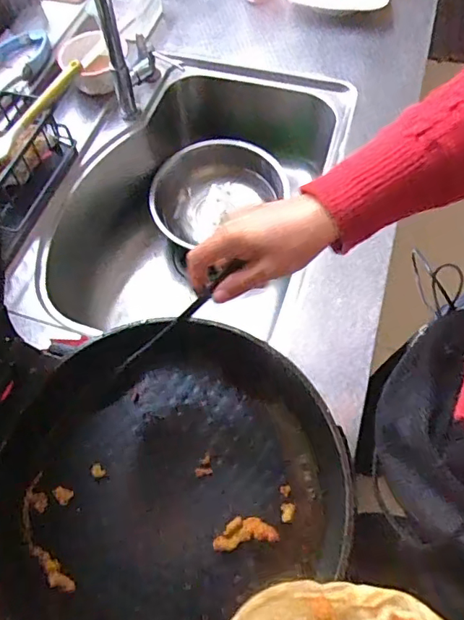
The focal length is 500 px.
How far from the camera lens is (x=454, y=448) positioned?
0.43m

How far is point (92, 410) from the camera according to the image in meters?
0.51

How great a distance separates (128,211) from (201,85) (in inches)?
10.24

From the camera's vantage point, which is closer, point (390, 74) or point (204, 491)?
point (204, 491)

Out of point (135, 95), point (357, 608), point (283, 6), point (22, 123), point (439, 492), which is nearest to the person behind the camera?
point (357, 608)

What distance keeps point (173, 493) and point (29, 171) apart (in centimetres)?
44.9

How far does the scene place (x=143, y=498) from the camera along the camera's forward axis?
1.628ft

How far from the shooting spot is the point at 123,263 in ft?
2.95

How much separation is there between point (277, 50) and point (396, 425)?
0.69 m

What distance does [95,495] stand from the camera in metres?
0.49

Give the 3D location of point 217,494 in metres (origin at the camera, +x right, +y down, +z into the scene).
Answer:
(-0.015, 0.177, 0.499)

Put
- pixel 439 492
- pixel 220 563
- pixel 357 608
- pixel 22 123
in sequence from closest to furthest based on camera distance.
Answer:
pixel 357 608
pixel 439 492
pixel 220 563
pixel 22 123

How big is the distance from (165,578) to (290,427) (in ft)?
0.58

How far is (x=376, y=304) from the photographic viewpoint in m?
0.64

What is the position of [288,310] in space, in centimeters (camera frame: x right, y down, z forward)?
(7.1, 0.0, 63.9)

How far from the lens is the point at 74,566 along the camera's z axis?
0.46m

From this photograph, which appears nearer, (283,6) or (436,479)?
(436,479)

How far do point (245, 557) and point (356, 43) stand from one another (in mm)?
810

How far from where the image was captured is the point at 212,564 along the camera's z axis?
0.47m

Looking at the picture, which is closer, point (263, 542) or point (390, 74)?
point (263, 542)

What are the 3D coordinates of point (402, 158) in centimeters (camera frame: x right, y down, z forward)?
(12.9, -11.4, 38.0)

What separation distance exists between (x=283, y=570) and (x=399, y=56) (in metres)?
0.79

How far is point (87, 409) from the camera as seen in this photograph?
0.51 metres
